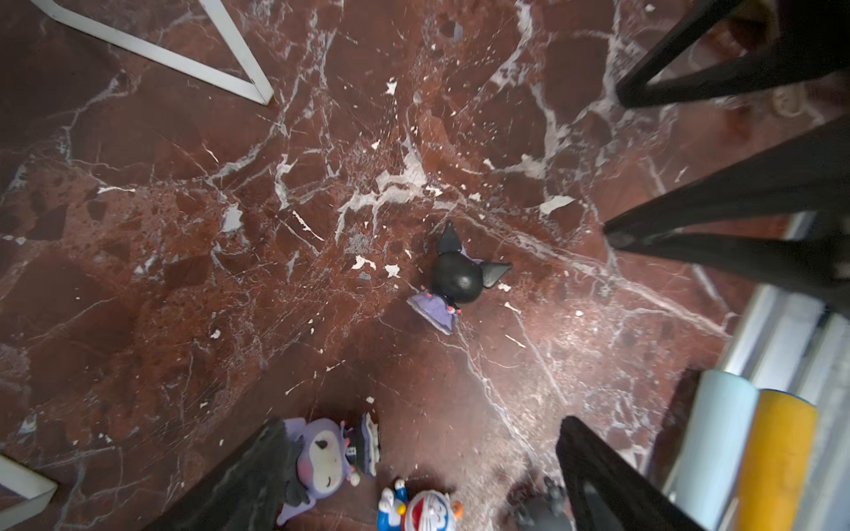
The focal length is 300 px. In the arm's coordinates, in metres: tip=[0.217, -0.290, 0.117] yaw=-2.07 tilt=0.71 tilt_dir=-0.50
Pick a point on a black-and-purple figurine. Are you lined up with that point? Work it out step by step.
Black-and-purple figurine: at (461, 275)
Where the gripper would land if lowered straight down: (420, 387)
Offset right in the image: about 0.026 m
Offset up in the image: about 0.064 m
Image right, in the arm's axes = (cos(yaw), sin(yaw)) = (cos(-2.07), sin(-2.07)) = (-0.479, -0.878)
Image up, in the arm's axes = (-sin(yaw), cos(yaw)) = (0.878, -0.479)
Move = offset right * image right + offset up * image up = 0.026 * (-0.479, -0.878) + 0.064 * (0.878, -0.479) = (0.044, -0.053) m
Target = tip + move = (0.217, -0.290) + (0.044, -0.053) = (0.261, -0.343) m
Distance to move = sqrt(0.044^2 + (-0.053)^2) = 0.069 m
Lined up (within 0.02 m)? 0.069 >= 0.02, so no
